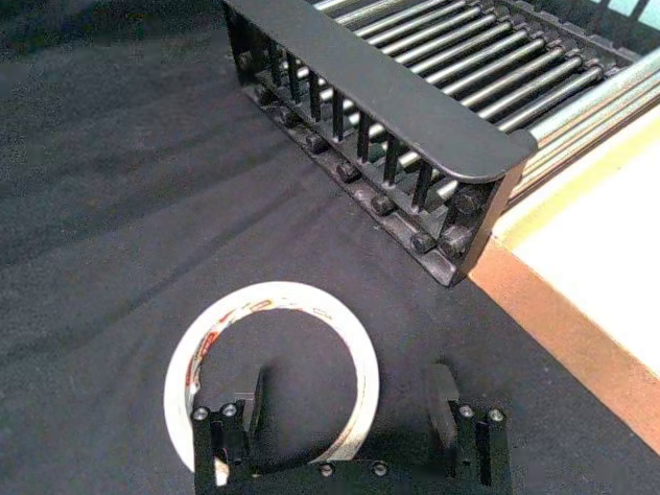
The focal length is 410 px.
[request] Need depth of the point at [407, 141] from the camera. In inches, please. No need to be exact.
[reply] 6 in.
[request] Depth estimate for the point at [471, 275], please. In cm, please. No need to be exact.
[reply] 21 cm.
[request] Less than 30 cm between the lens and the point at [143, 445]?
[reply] Yes.
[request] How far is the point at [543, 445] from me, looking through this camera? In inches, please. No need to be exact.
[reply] 7 in.
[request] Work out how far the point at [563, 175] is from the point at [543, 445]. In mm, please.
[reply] 121 mm.
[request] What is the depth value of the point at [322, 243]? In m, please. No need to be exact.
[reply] 0.23 m.
